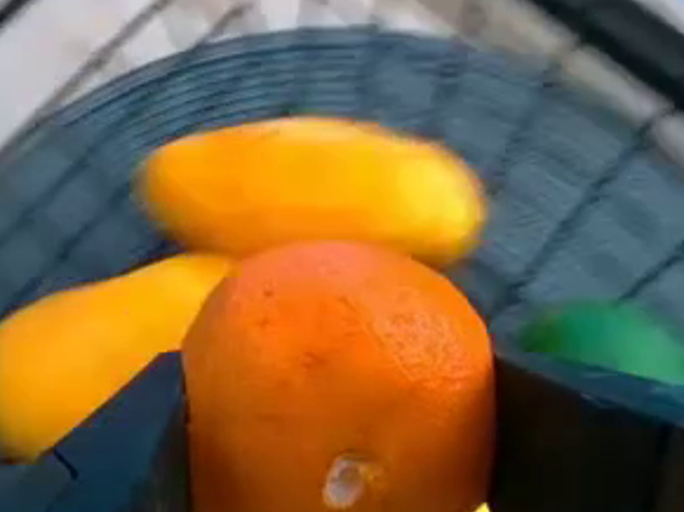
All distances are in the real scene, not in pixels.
the spot at pixel (125, 160) ↔ the spot at pixel (518, 203) distance ... 159 mm
the spot at pixel (125, 160) z-depth ... 312 mm
more distant of the spot at pixel (675, 487) / the spot at pixel (518, 203) ... The spot at pixel (518, 203)
relative depth the spot at pixel (290, 57) wrt the spot at pixel (649, 484) ... 258 mm
camera-nearest of the spot at pixel (605, 78) and the spot at pixel (379, 482) ... The spot at pixel (379, 482)
Euclidean distance the spot at pixel (605, 78) to the spot at pixel (649, 484) ... 282 mm
est. distance the spot at pixel (290, 57) to the spot at pixel (379, 482) ... 263 mm
